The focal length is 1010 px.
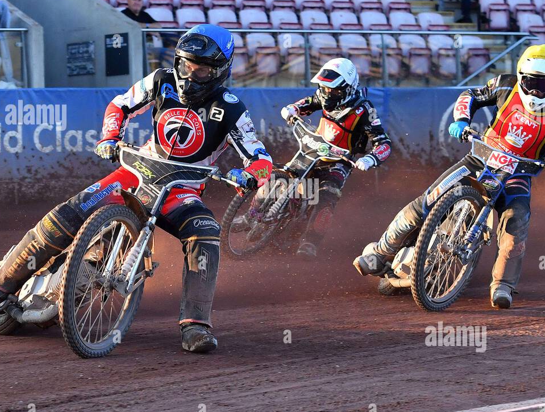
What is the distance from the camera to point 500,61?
15.4 m

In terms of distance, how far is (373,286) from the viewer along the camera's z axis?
31.8ft

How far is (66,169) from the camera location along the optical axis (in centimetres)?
1303

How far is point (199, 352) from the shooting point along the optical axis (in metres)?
6.89

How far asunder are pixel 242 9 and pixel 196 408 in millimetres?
12036

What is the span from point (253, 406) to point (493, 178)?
12.5 feet

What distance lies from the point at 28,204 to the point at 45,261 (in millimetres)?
6333

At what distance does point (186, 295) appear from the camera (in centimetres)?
702

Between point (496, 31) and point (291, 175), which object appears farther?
point (496, 31)

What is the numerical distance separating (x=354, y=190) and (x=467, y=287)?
4955 millimetres

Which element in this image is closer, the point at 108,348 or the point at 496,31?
the point at 108,348

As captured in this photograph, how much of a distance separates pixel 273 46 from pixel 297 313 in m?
6.65

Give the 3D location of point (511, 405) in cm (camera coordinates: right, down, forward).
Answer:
(131, 110, 554)

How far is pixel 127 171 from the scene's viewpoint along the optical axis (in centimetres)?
714

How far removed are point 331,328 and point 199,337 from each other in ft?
4.41

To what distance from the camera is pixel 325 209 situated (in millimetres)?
10563

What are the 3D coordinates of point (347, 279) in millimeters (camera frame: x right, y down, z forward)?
(739, 723, 9967)

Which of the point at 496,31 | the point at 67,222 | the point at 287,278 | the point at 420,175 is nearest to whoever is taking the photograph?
the point at 67,222

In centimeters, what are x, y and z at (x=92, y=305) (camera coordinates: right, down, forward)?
(-126, 70, 710)

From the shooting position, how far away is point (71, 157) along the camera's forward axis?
42.9 feet

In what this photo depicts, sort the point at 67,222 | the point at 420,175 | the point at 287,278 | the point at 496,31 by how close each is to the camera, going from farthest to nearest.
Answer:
the point at 496,31, the point at 420,175, the point at 287,278, the point at 67,222

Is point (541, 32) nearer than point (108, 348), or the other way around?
point (108, 348)

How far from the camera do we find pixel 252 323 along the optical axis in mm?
7959
